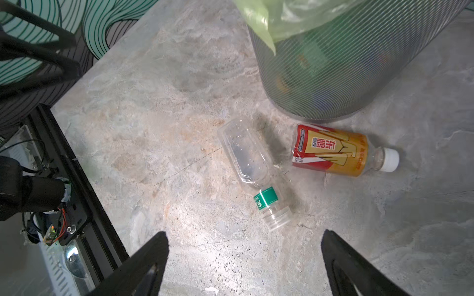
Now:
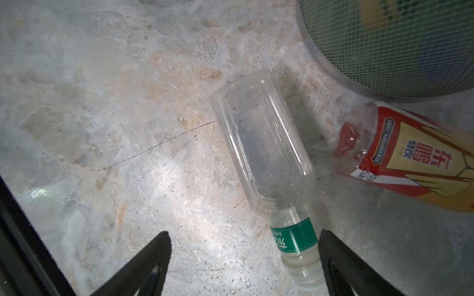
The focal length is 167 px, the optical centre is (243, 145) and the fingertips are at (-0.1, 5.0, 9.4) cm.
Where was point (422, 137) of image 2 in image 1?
[319, 135]
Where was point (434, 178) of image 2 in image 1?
[329, 155]
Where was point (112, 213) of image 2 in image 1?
[161, 211]
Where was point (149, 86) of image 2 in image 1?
[184, 133]
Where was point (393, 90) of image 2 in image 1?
[314, 116]
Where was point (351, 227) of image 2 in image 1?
[310, 201]
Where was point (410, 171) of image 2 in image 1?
[316, 152]
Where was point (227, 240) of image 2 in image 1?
[233, 219]
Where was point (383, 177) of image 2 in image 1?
[306, 159]
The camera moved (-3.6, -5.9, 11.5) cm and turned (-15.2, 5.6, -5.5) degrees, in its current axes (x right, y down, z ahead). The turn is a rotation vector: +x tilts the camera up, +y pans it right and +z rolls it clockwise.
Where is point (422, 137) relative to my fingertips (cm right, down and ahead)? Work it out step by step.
In image 1: (319, 135)
Lens distortion: small
Without the rotation = (319, 135) rotated by (15.2, -5.6, 5.5) degrees = (306, 97)
Disparity in x = 306 - 422 = -116 px
Pixels from centre = 306 - 243 = 63 px
Depth = (focal length × move right - pixels from centre × move ahead) / disparity = (167 × (-3.6) - 63 × 11.5) / (-116) = (-601.2 - 724.5) / (-116) = -1325.7 / (-116) = 11.4 cm
Right of the camera = (x - centre x) × depth / focal length = (422 - 243) × 11.4 / 167 = 12.2 cm
Down from the camera = (y - centre y) × depth / focal length = (137 - 145) × 11.4 / 167 = -0.5 cm
From the fingertips = (right, down, depth) - fingertips = (12.2, -0.5, 11.4) - (-0.1, 5.0, 9.4) = (12.3, -5.5, 2.0) cm
Between the fingers? no
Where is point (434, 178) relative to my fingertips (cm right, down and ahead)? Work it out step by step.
In image 1: (329, 155)
Lens distortion: small
Without the rotation = (329, 155) rotated by (15.2, -5.6, 5.5) degrees = (311, 118)
Disparity in x = 311 - 434 = -123 px
Pixels from centre = 311 - 243 = 68 px
Depth = (focal length × move right - pixels from centre × move ahead) / disparity = (167 × (-3.6) - 68 × 11.5) / (-123) = (-601.2 - 782) / (-123) = -1383.2 / (-123) = 11.2 cm
Right of the camera = (x - centre x) × depth / focal length = (434 - 243) × 11.2 / 167 = 12.8 cm
Down from the camera = (y - centre y) × depth / focal length = (178 - 145) × 11.2 / 167 = 2.2 cm
From the fingertips = (right, down, depth) - fingertips = (12.8, 2.2, 11.2) - (-0.1, 5.0, 9.4) = (12.9, -2.8, 1.8) cm
Between the fingers? no
